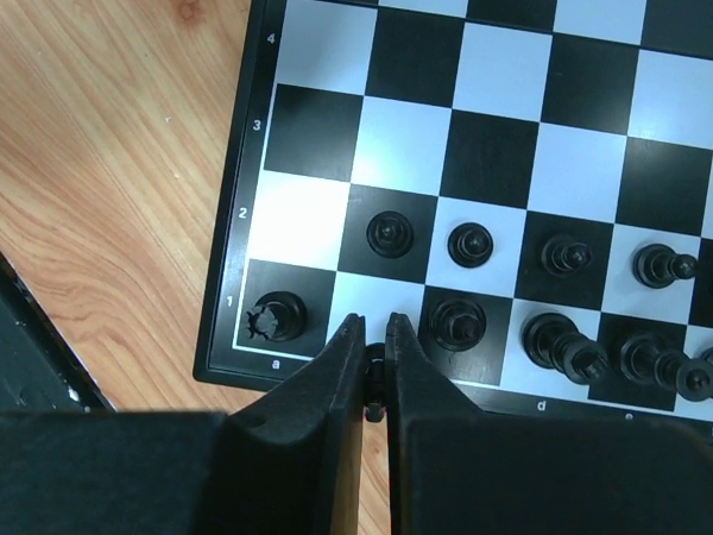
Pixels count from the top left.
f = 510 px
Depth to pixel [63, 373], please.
20.8 cm
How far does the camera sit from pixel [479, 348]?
17.7 cm
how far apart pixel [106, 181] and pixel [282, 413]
16.3 cm
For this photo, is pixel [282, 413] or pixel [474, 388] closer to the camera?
Pixel [282, 413]
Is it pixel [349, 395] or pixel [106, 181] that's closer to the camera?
Pixel [349, 395]
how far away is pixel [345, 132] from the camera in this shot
18.1 cm
